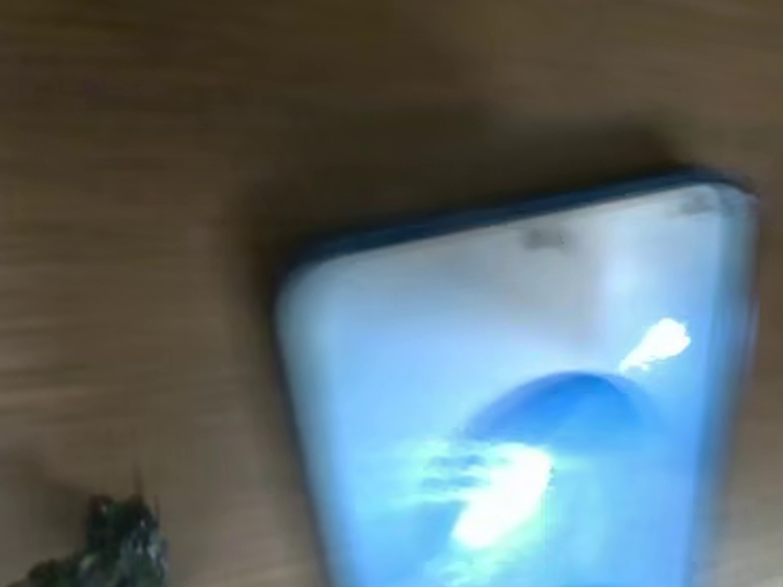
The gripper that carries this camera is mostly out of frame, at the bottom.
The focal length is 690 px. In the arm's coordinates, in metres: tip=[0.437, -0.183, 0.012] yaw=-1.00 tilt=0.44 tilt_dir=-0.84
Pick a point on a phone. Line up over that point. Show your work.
Phone: at (516, 337)
Going straight down, the gripper lands at: (421, 479)
Offset right in the picture ≈ 0.017 m
Offset up in the picture ≈ 0.023 m
Picture right, in the arm's axes = (cos(yaw), sin(yaw)) = (cos(-1.00), sin(-1.00)) = (0.540, -0.841)
Picture up, in the arm's axes = (-sin(yaw), cos(yaw)) = (0.841, 0.540)
Move = offset right * picture right + offset up * picture up = 0.017 * (0.540, -0.841) + 0.023 * (0.841, 0.540) = (0.029, -0.002) m
Target = tip + move = (0.437, -0.183) + (0.029, -0.002) = (0.466, -0.185) m
Length of the move = sqrt(0.029^2 + (-0.002)^2) = 0.029 m
Lined up before the move (within 0.02 m)? 0.029 >= 0.02, so no
